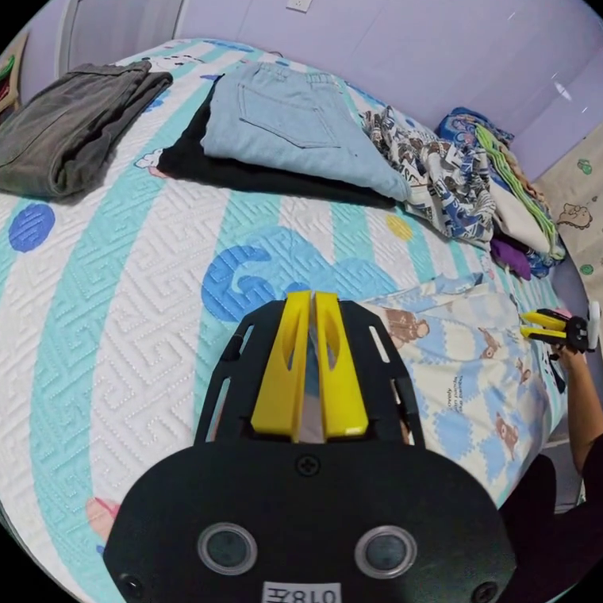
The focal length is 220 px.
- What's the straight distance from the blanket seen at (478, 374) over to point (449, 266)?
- It's about 240 mm.
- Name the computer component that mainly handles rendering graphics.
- The GPU (graphics card)
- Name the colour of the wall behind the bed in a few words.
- Pale purple
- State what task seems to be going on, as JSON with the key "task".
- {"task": "folding laundry on a bed"}
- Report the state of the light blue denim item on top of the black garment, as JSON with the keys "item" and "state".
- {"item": "light blue denim garment", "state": "folded"}
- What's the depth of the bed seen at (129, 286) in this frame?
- Roughly 179 mm from the viewpoint.
